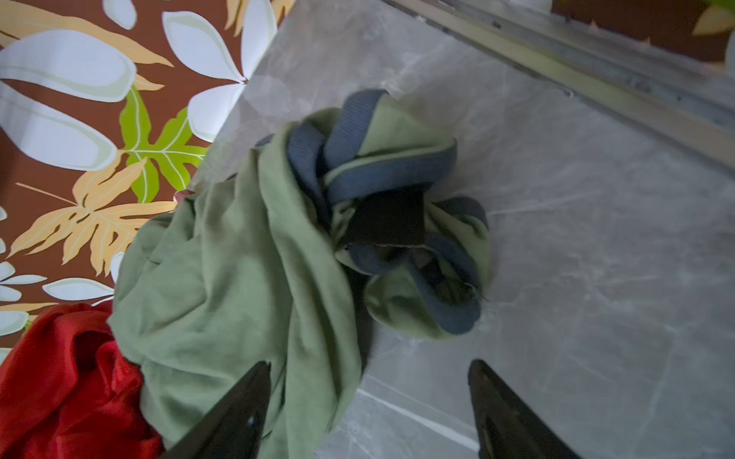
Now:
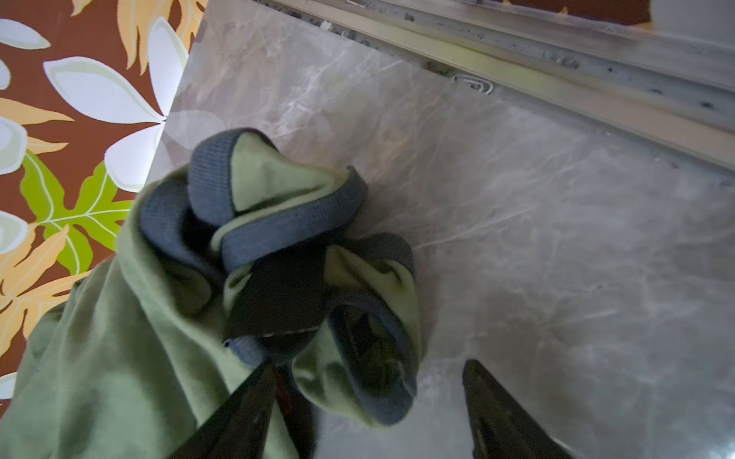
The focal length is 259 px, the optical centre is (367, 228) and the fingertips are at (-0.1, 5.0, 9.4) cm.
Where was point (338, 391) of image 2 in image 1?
[404, 314]
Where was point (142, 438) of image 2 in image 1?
[257, 312]
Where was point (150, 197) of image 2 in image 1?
[296, 130]
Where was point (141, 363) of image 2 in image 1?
[265, 255]
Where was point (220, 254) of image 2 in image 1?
[327, 189]
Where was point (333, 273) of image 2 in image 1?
[426, 216]
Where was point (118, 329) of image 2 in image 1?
[251, 226]
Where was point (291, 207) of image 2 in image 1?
[409, 155]
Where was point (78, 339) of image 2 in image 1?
[216, 229]
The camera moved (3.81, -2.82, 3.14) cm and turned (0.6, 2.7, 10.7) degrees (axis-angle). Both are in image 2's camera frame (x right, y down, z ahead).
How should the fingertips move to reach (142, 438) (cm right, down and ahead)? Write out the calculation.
Same point in image 1: (257, 312)
Lens distortion: small
Without the rotation = (257, 312) rotated by (-0.6, -2.7, -10.7) degrees = (260, 337)
Parallax in x = 260 − 142 = 118 px
Pixels from centre = 260 − 367 = -107 px
Depth = (focal length × move right − pixels from centre × move ahead) ÷ parallax = (259 × 3.81 − (-107) × 3.14) ÷ 118 = (986.79 − (-335.98)) ÷ 118 = 1322.77 ÷ 118 = 11.2 cm
Right of the camera ≈ -9.8 cm
Down from the camera ≈ 8.6 cm
Offset = (right, down, depth) − fingertips = (-9.8, 8.6, 11.2) − (-0.1, 5.0, 9.4) = (-9.7, 3.6, 1.8) cm
Is that point where the fingertips would close? no
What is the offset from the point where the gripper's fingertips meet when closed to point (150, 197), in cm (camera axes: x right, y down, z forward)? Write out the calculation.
Same point in image 1: (296, 130)
Lens distortion: small
Without the rotation = (296, 130) rotated by (-0.6, -2.7, -10.7) degrees = (266, 148)
Parallax in x = 266 − 150 = 116 px
Pixels from centre = 266 − 367 = -101 px
Depth = (focal length × move right − pixels from centre × move ahead) ÷ parallax = (259 × 3.81 − (-101) × 3.14) ÷ 116 = (986.79 − (-317.14)) ÷ 116 = 1303.93 ÷ 116 = 11.2 cm
Right of the camera = (x − centre x) × depth ÷ focal length = (150 − 367) × 11.2 ÷ 259 = -9.4 cm
Down from the camera = (y − centre y) × depth ÷ focal length = (197 − 228) × 11.2 ÷ 259 = -1.3 cm
Offset = (right, down, depth) − fingertips = (-9.4, -1.3, 11.2) − (-0.1, 5.0, 9.4) = (-9.3, -6.3, 1.8) cm
Is that point where the fingertips would close? no
